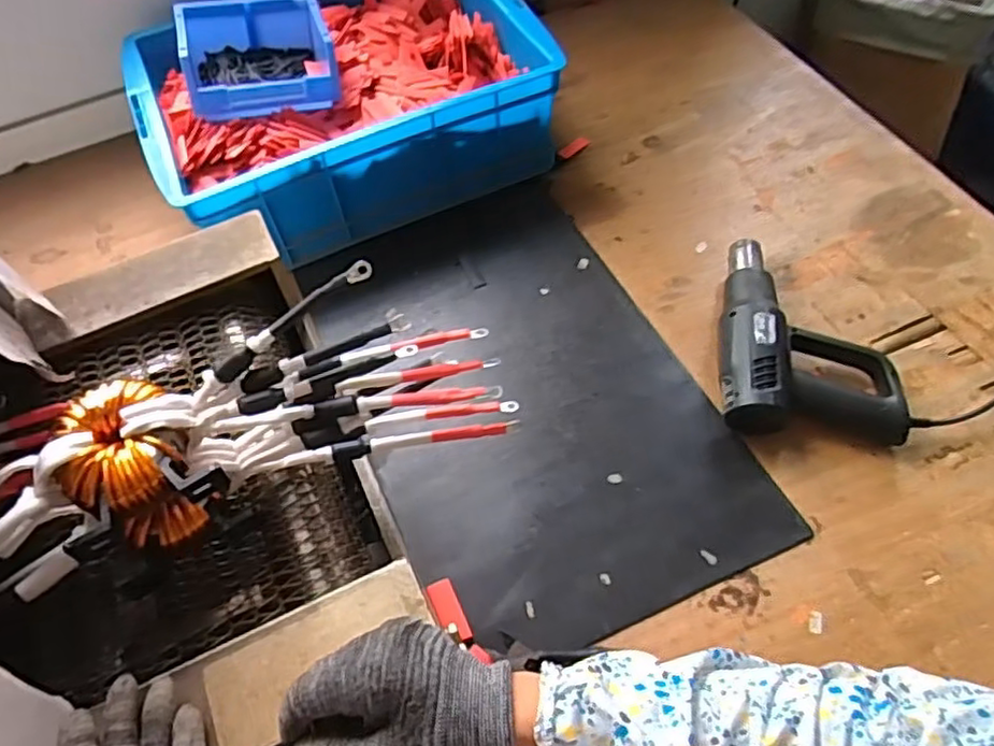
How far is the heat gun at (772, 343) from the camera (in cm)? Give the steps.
Opposite edges: (754, 239), (754, 434)
Physical span ≈ 21.4 cm
Span in the image = 434 - 239 = 195 px
Focal length ≈ 700 px
Distance = focal length × physical span / span in the image = 700 × 21.4 / 195 = 76.8 cm
